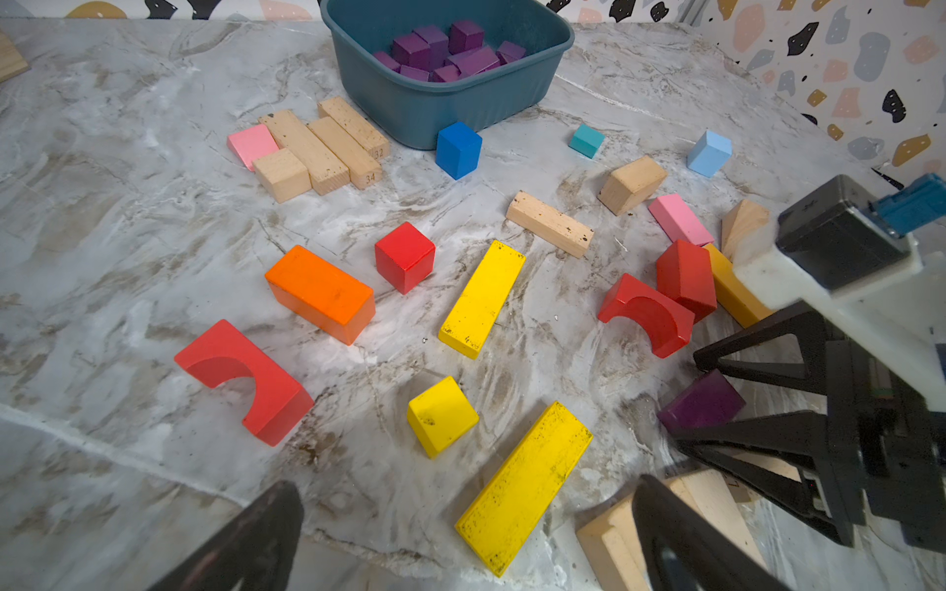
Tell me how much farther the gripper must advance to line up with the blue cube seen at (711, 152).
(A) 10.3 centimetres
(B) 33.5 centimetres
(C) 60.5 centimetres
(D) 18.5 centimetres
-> B
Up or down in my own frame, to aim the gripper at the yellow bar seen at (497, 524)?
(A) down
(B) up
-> A
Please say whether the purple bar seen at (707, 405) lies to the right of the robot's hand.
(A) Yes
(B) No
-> A
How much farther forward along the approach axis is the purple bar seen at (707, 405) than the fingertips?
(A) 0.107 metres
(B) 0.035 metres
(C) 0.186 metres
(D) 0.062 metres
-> A
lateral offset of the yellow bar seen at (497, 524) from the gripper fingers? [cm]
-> right by 1.5 centimetres
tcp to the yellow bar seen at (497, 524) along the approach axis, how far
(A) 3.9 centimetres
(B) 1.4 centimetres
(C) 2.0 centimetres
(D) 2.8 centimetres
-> A
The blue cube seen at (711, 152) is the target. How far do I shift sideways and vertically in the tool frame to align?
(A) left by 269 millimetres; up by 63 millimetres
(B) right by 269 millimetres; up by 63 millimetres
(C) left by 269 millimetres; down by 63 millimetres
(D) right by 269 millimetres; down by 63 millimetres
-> B
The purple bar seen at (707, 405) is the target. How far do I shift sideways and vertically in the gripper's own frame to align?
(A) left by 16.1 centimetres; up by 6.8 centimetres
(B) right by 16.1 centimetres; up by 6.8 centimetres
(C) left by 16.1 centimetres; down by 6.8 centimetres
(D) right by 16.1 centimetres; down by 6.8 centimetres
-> D
